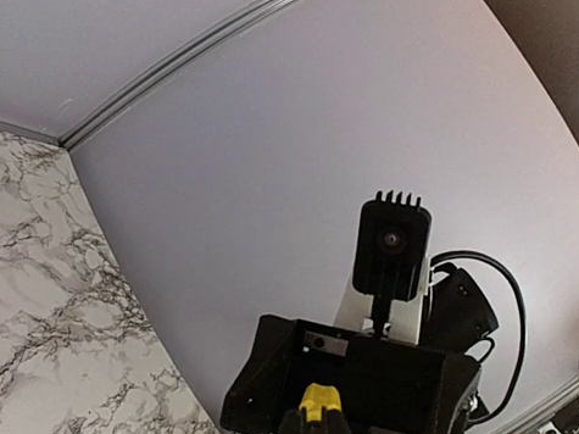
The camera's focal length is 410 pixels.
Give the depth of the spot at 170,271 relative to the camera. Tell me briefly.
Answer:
The spot at 170,271 appears at a camera distance of 79.8 cm.
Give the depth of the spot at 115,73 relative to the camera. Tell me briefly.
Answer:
The spot at 115,73 appears at a camera distance of 73.9 cm.
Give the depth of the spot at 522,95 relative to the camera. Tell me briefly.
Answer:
The spot at 522,95 appears at a camera distance of 72.3 cm.
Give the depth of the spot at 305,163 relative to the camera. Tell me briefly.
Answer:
The spot at 305,163 appears at a camera distance of 77.4 cm.
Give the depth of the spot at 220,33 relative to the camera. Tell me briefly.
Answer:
The spot at 220,33 appears at a camera distance of 79.1 cm.
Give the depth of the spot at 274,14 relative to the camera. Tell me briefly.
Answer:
The spot at 274,14 appears at a camera distance of 79.9 cm.
